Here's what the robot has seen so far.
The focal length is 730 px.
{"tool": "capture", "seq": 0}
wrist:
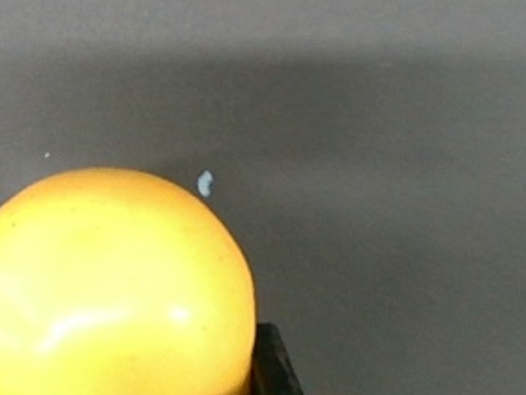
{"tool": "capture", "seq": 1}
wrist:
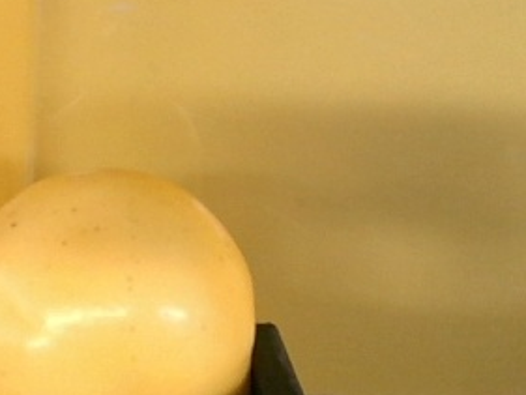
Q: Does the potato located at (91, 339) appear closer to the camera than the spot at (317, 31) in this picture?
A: yes
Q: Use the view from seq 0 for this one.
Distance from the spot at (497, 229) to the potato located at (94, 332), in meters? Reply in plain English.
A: Between the potato located at (94, 332) and the spot at (497, 229), the distance is 0.117 m.
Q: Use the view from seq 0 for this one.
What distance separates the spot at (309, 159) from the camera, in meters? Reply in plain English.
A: The scene depth at the spot at (309, 159) is 0.184 m.
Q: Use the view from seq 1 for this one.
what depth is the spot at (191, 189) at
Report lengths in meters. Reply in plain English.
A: The spot at (191, 189) appears at a camera distance of 0.186 m.
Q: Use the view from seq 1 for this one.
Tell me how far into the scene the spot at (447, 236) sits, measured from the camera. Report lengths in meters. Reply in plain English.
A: Looking through the camera, the spot at (447, 236) is about 0.198 m away.
